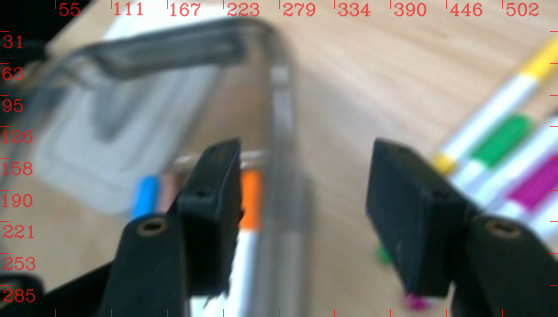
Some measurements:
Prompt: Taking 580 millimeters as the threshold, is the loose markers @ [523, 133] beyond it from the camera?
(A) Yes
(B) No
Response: B

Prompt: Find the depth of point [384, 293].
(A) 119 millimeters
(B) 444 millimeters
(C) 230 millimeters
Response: C

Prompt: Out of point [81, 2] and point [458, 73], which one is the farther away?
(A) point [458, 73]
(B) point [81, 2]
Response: B

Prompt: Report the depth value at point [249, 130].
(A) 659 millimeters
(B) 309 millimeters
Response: B

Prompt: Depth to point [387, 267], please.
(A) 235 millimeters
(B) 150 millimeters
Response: A

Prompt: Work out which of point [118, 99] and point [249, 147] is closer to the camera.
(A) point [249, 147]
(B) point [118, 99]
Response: A

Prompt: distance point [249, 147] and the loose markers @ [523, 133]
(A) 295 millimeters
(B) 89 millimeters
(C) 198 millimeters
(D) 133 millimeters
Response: C

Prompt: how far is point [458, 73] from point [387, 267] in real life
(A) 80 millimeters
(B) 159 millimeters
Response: B

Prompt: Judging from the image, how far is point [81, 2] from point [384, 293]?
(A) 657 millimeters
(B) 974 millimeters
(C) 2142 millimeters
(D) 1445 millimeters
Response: A

